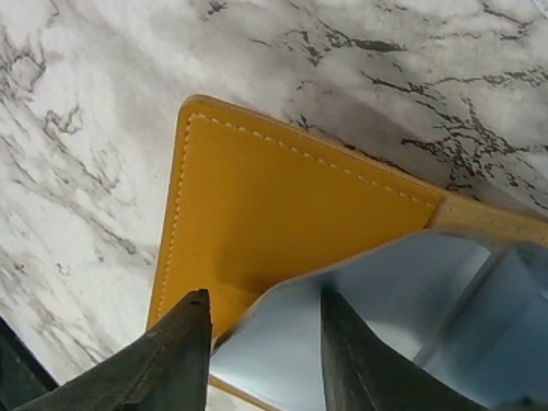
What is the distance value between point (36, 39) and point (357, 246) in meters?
0.17

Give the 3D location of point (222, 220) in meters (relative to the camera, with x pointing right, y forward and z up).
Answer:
(-0.012, 0.139, -0.004)

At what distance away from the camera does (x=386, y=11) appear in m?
0.13

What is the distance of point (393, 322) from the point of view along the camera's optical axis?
135mm

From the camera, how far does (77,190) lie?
258 mm

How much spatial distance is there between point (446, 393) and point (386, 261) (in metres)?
0.05

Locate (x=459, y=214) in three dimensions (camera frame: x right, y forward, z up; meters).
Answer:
(0.039, 0.124, -0.002)

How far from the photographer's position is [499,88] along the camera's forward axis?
0.12m

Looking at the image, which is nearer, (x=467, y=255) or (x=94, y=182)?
(x=467, y=255)

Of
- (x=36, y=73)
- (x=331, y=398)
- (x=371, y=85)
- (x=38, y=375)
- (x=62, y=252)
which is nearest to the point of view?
(x=331, y=398)

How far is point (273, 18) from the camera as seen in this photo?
6.02 inches

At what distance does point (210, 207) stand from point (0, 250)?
0.860 ft

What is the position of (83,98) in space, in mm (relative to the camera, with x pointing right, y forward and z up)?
(-72, 227, 40)

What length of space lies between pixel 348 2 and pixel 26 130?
186mm

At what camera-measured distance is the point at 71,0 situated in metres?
0.21

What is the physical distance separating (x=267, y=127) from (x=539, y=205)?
0.06 meters

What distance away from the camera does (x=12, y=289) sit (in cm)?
36.5

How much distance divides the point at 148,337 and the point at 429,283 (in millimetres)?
60

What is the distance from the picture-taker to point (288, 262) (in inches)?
5.57

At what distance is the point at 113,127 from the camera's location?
0.22m

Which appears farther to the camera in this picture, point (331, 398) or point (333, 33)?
point (333, 33)

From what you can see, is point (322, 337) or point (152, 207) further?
point (152, 207)

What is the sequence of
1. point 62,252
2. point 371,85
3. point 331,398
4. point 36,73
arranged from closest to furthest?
point 331,398 < point 371,85 < point 36,73 < point 62,252
